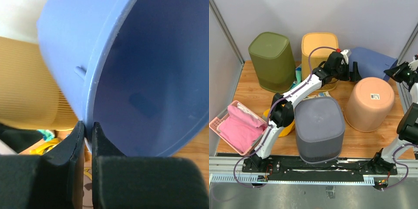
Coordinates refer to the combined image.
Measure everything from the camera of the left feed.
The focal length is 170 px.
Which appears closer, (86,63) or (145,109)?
(86,63)

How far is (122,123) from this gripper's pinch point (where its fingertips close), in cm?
6.4

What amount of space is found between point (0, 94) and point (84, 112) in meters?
0.292

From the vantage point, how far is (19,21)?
1.526 feet

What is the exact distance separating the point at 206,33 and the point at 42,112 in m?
0.347

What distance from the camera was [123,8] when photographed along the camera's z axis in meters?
0.085

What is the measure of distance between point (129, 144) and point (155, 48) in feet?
0.393

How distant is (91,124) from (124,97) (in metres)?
0.093

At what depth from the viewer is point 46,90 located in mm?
398

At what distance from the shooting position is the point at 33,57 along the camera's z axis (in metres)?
0.384

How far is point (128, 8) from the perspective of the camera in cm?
8.5

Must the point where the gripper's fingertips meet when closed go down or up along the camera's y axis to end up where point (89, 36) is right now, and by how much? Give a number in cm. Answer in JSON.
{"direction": "up", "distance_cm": 6.6}

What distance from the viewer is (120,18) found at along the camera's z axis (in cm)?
8.7

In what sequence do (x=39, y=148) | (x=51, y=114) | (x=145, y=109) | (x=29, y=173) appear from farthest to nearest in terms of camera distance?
(x=39, y=148) → (x=51, y=114) → (x=145, y=109) → (x=29, y=173)

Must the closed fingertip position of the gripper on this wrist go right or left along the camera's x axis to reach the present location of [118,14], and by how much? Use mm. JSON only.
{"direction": "right", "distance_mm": 20}

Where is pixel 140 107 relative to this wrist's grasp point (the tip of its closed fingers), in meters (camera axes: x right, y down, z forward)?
(0.059, -0.015, 0.073)

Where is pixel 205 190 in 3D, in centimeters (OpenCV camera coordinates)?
(1.8, 1.6, 3.1)

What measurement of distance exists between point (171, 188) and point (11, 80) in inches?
15.30

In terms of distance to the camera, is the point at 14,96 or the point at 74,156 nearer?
the point at 74,156

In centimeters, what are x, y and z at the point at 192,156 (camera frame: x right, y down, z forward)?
(14.4, 8.6, 28.2)

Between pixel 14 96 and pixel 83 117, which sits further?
pixel 14 96

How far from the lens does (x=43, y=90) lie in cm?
39.3

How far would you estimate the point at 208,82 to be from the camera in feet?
0.728

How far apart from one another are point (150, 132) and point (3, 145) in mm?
275

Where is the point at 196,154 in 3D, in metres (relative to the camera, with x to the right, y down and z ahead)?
(0.148, 0.081, 0.278)

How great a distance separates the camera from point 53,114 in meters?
0.414

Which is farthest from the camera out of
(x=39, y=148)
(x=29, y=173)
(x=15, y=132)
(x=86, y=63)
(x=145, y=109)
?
(x=39, y=148)
